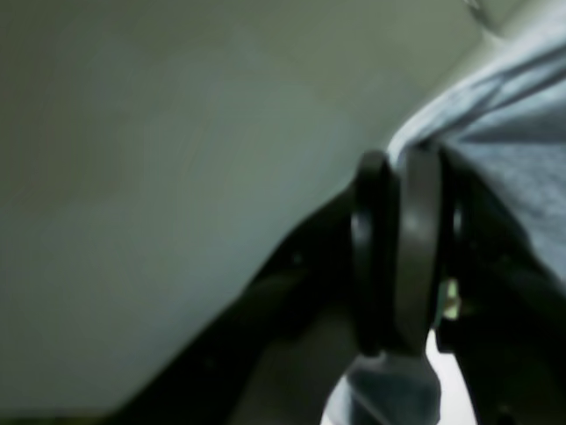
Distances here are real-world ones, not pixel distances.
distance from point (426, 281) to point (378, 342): 2 cm
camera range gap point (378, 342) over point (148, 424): 4 cm
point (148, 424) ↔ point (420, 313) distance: 6 cm
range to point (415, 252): 9 cm
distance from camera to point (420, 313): 10 cm
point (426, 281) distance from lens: 9 cm
